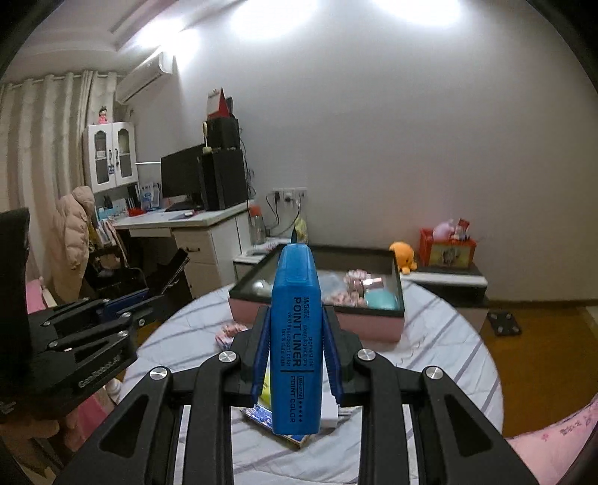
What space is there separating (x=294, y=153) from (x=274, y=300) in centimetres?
141.0

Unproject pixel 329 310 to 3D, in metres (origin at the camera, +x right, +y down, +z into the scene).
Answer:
(0.017, 0.027, 0.109)

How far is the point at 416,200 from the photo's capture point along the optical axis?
47.60 inches

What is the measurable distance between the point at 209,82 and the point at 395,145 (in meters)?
1.429

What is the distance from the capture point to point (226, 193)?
130.8cm

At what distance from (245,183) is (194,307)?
47.26 inches

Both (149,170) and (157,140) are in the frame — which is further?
(149,170)

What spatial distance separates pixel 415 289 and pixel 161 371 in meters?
0.454

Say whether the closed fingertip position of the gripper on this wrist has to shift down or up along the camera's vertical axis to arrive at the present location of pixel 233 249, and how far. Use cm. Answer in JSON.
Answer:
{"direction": "up", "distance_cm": 7.5}

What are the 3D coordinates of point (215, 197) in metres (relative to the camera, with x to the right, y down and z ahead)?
(-0.464, -0.344, 1.275)

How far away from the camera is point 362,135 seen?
117.3cm

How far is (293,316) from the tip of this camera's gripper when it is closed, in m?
0.027

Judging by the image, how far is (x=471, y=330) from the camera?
279 millimetres

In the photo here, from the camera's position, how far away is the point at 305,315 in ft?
0.342

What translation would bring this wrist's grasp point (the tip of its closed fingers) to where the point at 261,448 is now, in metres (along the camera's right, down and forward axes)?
(-0.035, 0.157, 0.039)

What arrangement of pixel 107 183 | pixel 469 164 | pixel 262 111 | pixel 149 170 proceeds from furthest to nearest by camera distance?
pixel 149 170, pixel 107 183, pixel 262 111, pixel 469 164

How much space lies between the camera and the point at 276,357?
0.097m

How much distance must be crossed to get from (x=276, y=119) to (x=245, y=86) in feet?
1.228

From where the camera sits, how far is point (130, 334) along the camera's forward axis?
0.341 ft

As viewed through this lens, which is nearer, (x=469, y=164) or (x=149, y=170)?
(x=469, y=164)

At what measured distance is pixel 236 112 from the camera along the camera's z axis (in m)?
1.353

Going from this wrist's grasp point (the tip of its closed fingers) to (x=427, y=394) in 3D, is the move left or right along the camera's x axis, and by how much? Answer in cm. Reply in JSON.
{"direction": "right", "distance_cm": 4.2}

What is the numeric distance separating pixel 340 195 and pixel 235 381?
4.561 ft

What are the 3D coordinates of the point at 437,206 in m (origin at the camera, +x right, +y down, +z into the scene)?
(0.857, -0.295, 1.173)

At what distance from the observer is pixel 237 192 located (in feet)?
4.600

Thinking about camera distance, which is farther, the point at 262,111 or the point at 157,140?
the point at 157,140

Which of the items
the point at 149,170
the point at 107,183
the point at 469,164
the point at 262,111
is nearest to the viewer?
the point at 469,164
